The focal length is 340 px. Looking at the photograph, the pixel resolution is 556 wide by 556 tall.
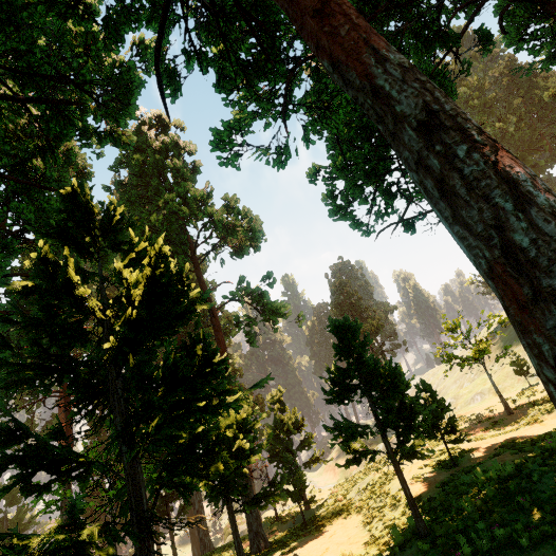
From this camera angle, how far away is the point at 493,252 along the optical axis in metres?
1.99

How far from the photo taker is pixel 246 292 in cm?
2233

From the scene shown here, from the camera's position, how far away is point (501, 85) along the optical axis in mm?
63191

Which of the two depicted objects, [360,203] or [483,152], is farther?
[360,203]

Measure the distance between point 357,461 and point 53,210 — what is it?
11.1 m

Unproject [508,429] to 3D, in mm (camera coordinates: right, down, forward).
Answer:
(13228, 8631, 20215)

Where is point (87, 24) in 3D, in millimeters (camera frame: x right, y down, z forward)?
(-4884, -6485, 8212)

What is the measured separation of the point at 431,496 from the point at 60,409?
52.7 meters

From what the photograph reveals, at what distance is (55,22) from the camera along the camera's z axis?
7224 millimetres

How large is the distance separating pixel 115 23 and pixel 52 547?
1112cm

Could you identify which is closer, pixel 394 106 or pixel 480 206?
pixel 480 206

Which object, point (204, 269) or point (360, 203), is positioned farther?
point (204, 269)

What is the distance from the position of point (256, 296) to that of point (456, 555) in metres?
16.2

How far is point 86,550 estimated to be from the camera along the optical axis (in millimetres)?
4772

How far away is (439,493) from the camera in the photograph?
12959 mm

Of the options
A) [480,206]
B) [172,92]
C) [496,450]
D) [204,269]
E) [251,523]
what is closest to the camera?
[480,206]

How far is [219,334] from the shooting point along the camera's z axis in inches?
855

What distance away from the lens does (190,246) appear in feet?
76.0

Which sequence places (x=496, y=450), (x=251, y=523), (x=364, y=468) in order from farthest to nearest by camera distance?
(x=364, y=468)
(x=251, y=523)
(x=496, y=450)

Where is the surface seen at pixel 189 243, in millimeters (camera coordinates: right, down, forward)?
(-6164, -2457, 23235)

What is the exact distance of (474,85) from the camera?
6467 centimetres

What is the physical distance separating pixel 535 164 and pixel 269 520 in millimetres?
65166

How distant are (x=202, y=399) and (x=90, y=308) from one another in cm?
327
